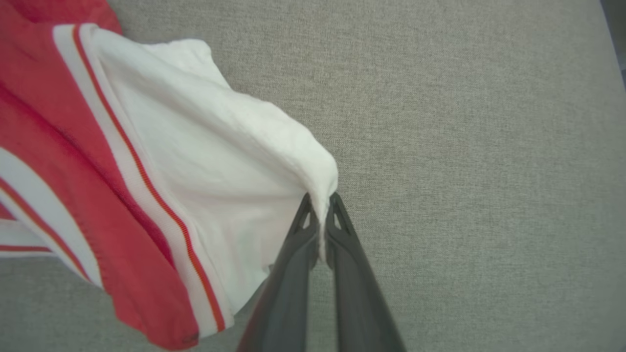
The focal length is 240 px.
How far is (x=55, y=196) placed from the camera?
0.337ft

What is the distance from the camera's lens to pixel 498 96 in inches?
6.47

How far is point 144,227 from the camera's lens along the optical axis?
0.372 feet

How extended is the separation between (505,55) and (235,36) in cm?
19.2

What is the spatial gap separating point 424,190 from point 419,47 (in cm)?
9.7

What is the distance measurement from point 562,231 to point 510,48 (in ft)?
0.451

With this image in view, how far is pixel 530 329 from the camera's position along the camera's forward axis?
5.85 inches

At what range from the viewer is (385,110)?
15.0cm

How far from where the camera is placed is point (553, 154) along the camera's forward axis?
165 millimetres

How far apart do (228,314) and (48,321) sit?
3.81 inches

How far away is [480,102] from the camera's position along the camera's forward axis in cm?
16.1

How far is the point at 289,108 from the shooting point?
5.62 inches

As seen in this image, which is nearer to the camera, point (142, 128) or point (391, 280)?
point (142, 128)

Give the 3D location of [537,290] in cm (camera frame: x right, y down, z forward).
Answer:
(14.9, 7.7, 15.1)

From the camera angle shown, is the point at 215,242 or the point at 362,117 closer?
the point at 215,242

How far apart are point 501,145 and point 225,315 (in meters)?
0.199

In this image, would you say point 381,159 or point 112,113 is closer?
point 112,113

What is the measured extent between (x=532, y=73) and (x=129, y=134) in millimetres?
265

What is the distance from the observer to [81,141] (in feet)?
0.355

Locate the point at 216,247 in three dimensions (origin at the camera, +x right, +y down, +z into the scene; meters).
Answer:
(-0.049, 0.037, 0.121)

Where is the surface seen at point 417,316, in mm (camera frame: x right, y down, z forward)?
(62, 84, 139)
